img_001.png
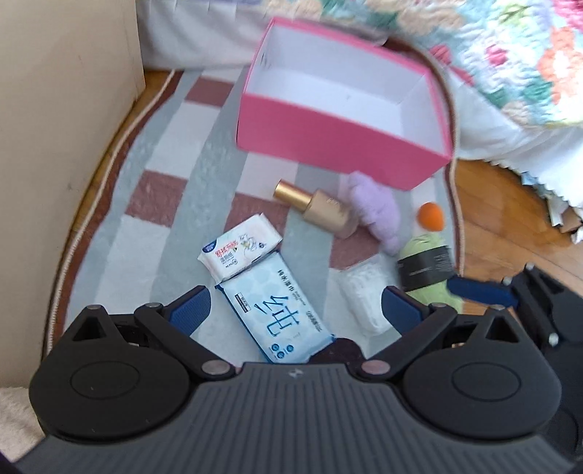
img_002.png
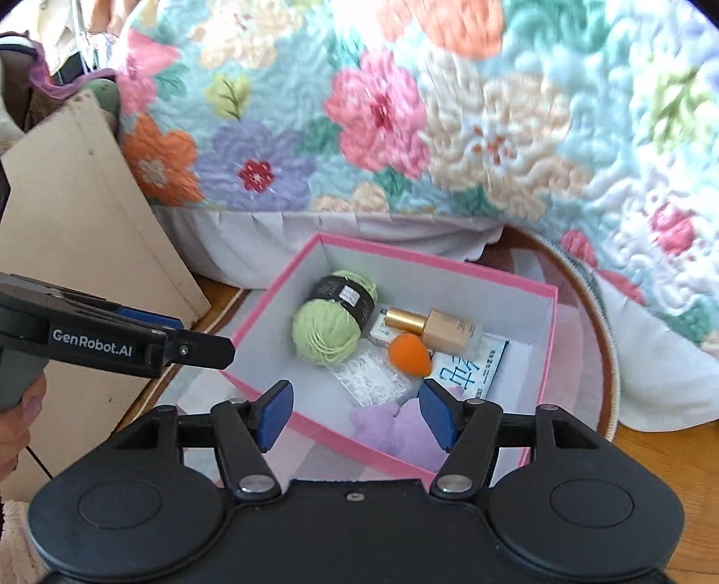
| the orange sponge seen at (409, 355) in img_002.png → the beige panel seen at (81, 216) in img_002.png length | 40.8 cm |
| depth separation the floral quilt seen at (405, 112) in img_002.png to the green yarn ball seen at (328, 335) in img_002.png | 8.5 cm |
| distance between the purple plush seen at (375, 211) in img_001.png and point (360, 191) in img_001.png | 3.2 cm |
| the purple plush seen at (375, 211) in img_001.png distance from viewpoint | 31.5 cm |
